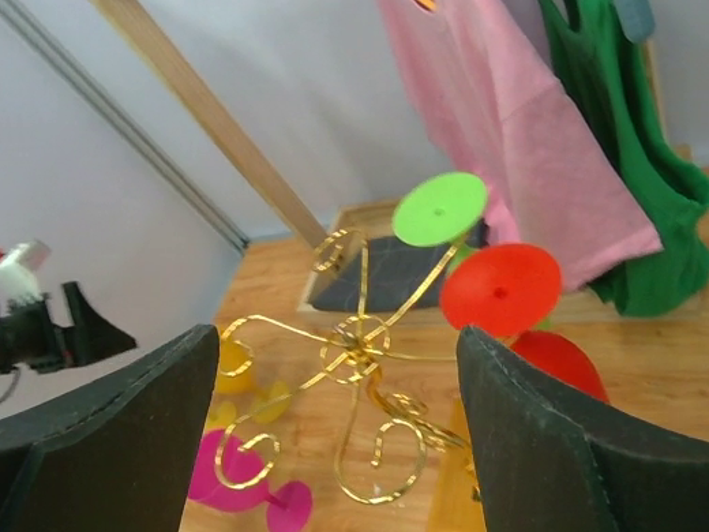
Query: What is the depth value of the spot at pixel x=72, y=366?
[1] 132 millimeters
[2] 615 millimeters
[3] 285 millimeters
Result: 2
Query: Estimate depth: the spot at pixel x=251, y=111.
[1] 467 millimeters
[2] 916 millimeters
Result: 2
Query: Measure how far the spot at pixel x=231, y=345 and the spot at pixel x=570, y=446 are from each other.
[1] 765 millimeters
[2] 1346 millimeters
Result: 1
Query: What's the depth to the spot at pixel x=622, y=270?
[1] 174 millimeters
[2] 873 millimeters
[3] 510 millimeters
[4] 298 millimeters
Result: 3
